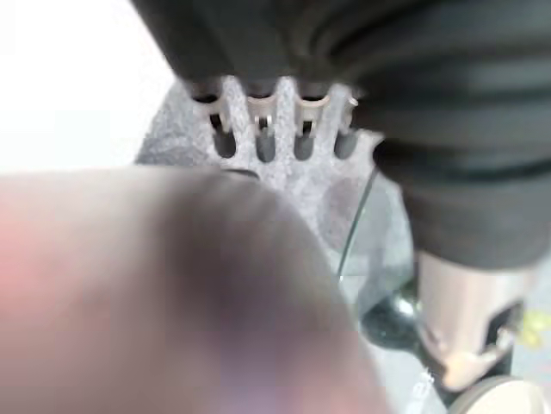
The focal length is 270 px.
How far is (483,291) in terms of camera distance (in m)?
0.083

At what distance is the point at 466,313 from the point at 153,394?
11.1cm

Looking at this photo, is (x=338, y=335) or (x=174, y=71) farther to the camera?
(x=338, y=335)

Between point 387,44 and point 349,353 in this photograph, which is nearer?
point 387,44

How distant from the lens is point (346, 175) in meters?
0.538

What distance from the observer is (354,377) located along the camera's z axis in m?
0.121

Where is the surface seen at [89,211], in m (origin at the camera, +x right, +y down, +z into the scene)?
(-0.095, -0.006, 0.136)

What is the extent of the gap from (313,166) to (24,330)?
47.3 cm

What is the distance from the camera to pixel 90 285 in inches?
4.18

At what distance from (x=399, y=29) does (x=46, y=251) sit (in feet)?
0.468

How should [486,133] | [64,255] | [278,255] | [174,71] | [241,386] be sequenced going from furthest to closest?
[278,255]
[64,255]
[241,386]
[174,71]
[486,133]

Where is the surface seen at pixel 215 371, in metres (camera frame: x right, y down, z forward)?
(-0.023, 0.050, 0.093)

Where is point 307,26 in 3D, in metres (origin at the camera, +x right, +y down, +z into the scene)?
(0.005, -0.038, 0.053)

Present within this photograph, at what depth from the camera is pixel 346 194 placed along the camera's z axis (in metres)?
0.532

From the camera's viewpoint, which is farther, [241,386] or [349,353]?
[349,353]

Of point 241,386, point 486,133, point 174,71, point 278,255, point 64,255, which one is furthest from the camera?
point 278,255

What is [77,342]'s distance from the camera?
9.0cm

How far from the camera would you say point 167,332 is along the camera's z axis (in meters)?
0.099

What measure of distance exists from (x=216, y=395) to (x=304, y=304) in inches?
2.12

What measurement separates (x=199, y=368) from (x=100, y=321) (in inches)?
1.55

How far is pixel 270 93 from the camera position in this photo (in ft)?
0.357

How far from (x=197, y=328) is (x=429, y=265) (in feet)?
0.270

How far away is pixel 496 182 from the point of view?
50 millimetres
